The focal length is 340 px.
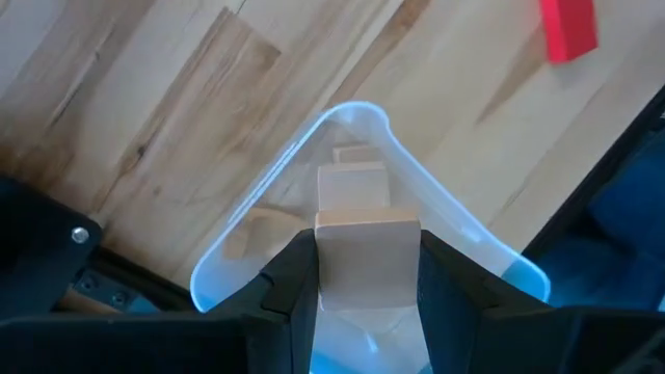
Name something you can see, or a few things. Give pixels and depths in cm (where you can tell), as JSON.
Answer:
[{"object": "plain wood block", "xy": [366, 259], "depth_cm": 9.7}, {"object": "clear bin", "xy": [357, 112]}]

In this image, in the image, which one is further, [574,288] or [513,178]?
[574,288]

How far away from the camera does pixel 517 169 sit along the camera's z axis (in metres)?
0.286

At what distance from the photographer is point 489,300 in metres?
0.065

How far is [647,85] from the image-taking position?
0.950 ft

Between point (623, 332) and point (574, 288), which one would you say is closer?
point (623, 332)

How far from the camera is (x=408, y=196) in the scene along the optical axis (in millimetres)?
270

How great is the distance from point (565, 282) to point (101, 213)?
407 millimetres

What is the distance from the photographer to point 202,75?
0.708ft

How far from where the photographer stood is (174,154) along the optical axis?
0.740 feet

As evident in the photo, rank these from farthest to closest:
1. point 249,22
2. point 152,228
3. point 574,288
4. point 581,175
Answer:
point 574,288 > point 581,175 > point 152,228 > point 249,22

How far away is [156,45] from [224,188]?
3.92 inches

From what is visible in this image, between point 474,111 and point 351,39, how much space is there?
0.111 m

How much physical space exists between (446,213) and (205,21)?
226 millimetres

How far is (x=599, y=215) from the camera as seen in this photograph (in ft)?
1.036

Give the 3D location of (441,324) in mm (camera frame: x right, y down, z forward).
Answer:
(25, 32, 79)

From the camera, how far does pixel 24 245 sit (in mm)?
198

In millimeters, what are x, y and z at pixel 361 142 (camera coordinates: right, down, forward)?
(20, -35, 250)
